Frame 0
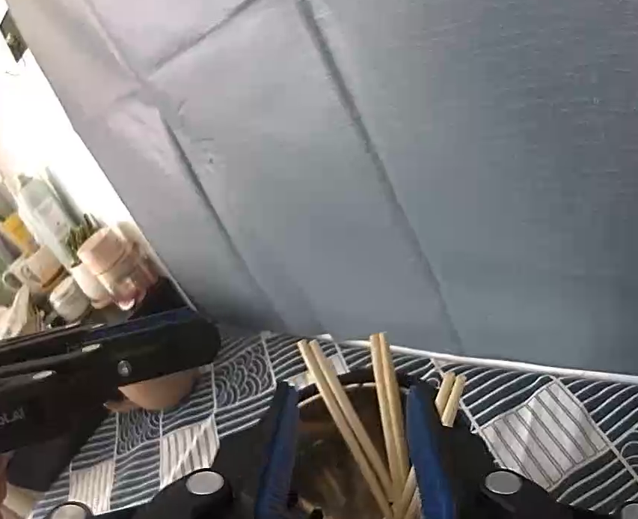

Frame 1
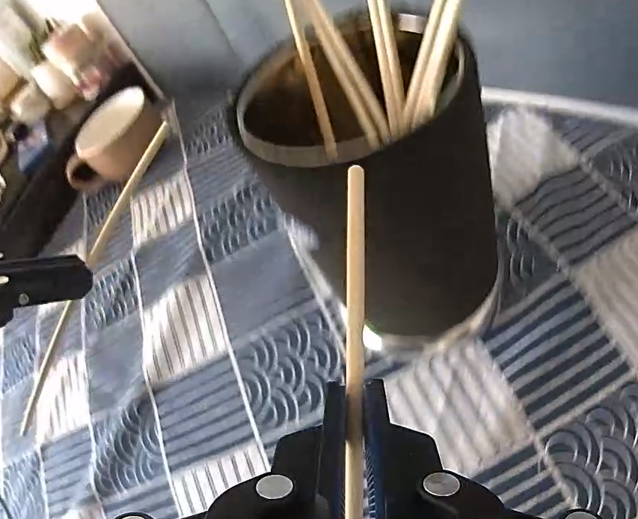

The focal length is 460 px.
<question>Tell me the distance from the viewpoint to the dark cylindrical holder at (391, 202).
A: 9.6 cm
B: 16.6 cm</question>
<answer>B</answer>
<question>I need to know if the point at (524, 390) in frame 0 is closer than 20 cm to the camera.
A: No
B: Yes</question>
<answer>A</answer>
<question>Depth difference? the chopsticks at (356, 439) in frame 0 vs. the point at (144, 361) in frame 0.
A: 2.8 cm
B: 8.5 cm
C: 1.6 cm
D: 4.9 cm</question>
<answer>D</answer>
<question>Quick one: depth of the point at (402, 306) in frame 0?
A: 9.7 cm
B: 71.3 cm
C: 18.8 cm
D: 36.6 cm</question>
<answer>D</answer>
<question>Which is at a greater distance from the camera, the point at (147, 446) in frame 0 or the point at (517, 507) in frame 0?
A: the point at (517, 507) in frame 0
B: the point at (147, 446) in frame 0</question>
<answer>B</answer>
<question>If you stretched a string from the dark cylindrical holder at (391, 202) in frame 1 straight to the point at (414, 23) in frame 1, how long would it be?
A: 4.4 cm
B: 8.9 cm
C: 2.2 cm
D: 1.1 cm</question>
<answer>B</answer>
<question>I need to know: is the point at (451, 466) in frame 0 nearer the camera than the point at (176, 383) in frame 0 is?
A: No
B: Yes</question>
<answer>B</answer>
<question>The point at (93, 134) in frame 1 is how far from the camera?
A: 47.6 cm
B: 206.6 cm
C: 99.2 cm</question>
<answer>A</answer>
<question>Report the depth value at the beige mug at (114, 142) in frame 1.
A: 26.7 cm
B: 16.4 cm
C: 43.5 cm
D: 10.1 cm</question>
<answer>C</answer>
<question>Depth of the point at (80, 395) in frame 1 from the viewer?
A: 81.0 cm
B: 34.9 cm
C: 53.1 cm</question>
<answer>B</answer>
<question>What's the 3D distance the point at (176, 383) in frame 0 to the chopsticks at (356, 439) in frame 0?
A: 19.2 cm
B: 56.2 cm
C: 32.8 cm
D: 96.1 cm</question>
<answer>C</answer>
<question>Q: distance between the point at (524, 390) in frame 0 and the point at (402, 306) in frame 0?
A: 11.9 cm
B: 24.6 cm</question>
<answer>A</answer>
